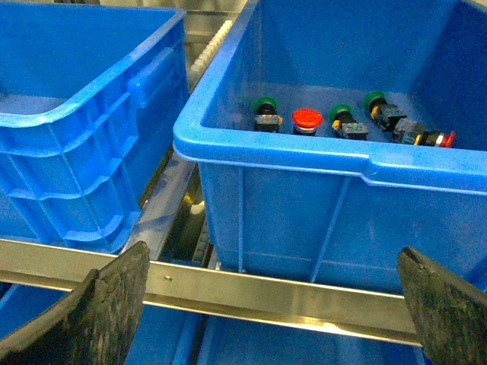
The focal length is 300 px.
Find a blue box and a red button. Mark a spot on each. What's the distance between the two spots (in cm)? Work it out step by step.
Blue box: pixel (320, 209), depth ≈ 21.3 cm
Red button: pixel (307, 118), depth ≈ 40.9 cm
Difference across the image ≈ 11.3 cm
Depth difference = 40.9 - 21.3 = 19.6 cm
Distance = sqrt(difference across the image^2 + depth difference^2) = sqrt(11.3^2 + 19.6^2) = 22.6 cm
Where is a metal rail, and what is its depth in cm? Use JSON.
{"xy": [340, 311], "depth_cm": 27.0}
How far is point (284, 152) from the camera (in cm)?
17.4
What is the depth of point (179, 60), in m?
0.426
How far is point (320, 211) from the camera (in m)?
0.214
